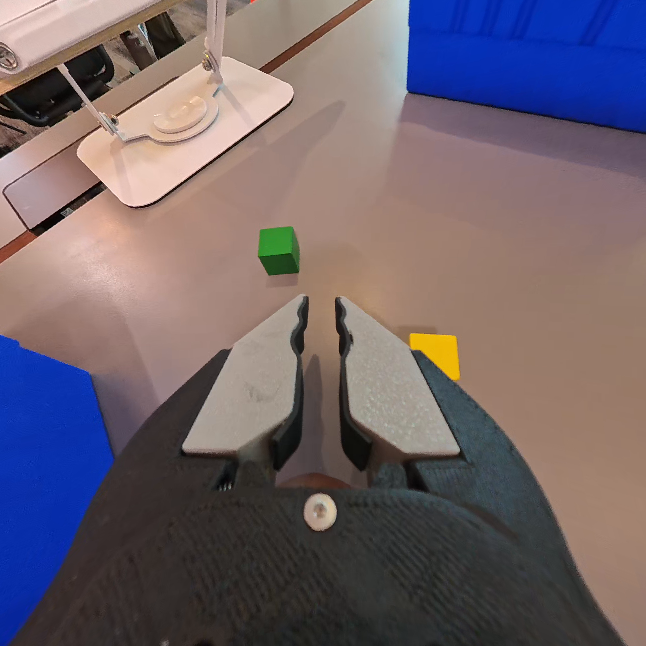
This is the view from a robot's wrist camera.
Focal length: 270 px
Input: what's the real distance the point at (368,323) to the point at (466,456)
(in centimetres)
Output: Roughly 5.7 cm.
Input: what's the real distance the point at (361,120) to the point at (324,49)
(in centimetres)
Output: Roughly 15.2 cm.
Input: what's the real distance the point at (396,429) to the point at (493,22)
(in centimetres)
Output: Roughly 31.3 cm.
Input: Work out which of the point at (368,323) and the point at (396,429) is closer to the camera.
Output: The point at (396,429).
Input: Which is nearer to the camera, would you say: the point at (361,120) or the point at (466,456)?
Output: The point at (466,456).
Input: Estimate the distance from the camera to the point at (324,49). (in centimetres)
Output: Roughly 33.7 cm.
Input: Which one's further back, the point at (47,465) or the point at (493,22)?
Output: The point at (493,22).
